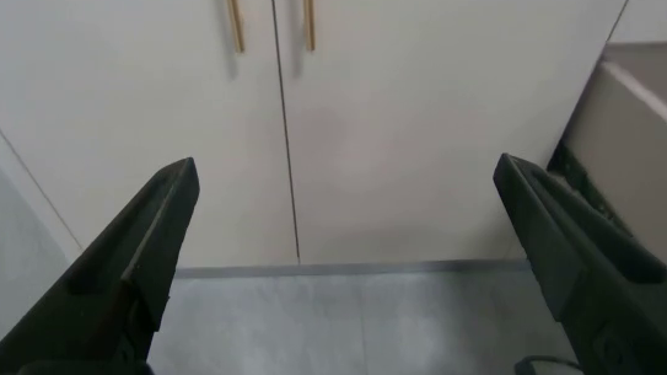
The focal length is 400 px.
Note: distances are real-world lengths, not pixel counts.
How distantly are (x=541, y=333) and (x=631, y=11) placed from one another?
0.590m

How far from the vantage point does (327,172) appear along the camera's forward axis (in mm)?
618

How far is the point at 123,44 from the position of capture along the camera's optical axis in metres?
0.464

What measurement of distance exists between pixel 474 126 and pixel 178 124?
0.415 m

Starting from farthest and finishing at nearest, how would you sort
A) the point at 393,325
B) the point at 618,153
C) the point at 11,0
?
the point at 393,325
the point at 618,153
the point at 11,0

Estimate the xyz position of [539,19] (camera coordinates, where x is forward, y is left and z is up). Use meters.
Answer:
(0.474, -0.240, 0.197)

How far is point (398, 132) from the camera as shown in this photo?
57.4 cm

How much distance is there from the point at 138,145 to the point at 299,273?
44.5 cm

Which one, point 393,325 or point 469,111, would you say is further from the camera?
point 393,325

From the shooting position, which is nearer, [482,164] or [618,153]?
[618,153]

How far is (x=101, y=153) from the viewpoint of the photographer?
0.569m

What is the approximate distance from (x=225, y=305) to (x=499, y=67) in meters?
0.665

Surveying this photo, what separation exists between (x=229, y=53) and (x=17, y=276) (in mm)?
494

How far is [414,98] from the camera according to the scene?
539mm

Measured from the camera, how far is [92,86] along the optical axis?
49.9cm

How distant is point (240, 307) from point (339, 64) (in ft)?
1.808

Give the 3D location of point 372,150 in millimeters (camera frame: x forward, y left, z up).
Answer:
(593, -56, 54)

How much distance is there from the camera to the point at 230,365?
735mm

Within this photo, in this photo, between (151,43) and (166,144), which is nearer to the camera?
(151,43)

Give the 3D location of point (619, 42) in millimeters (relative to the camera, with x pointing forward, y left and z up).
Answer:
(501, -352, 179)

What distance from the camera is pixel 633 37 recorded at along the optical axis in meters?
0.497

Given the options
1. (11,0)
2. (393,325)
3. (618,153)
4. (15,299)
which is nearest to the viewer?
(11,0)

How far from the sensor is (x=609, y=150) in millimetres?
535
